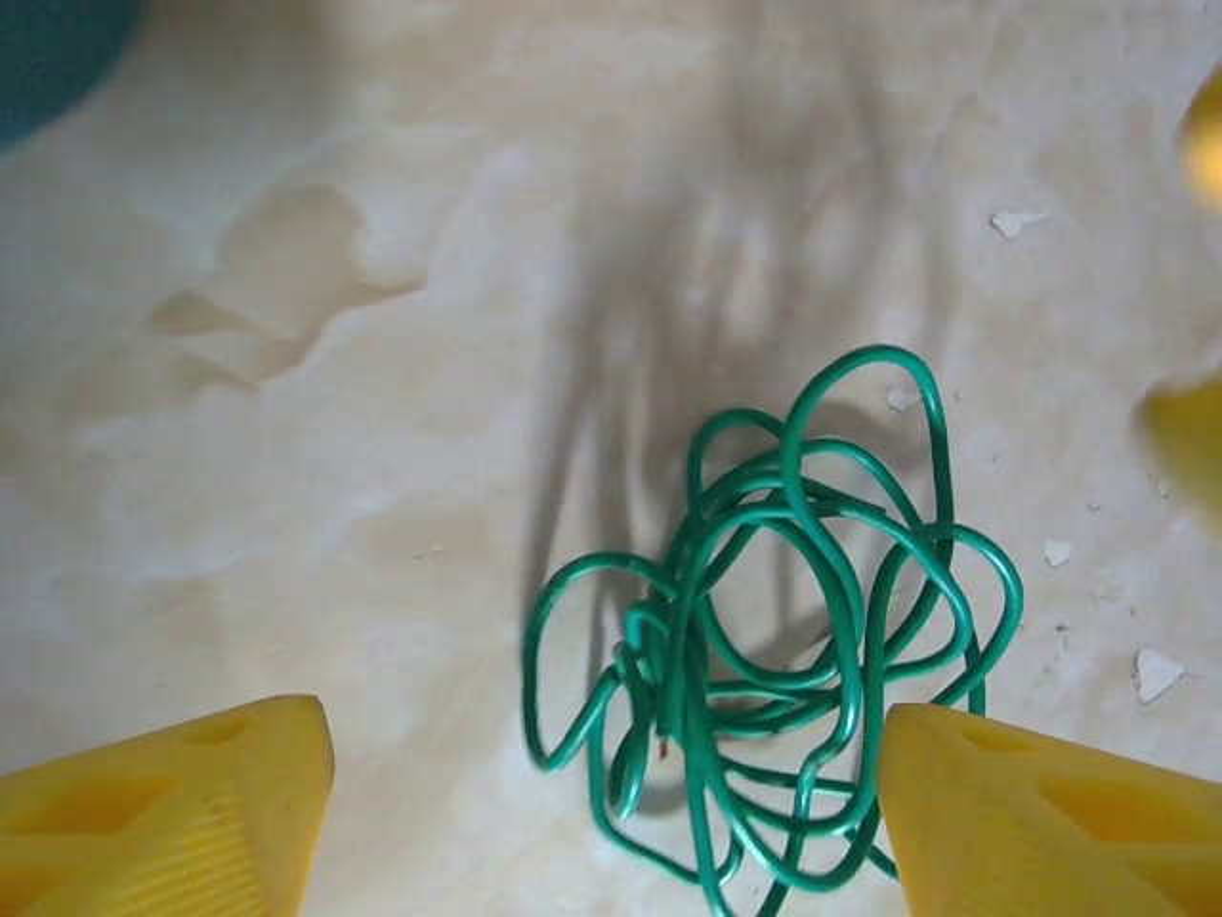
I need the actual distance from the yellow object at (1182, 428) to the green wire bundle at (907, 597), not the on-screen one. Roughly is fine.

About 102 millimetres.

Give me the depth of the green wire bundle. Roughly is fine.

About 163 millimetres.

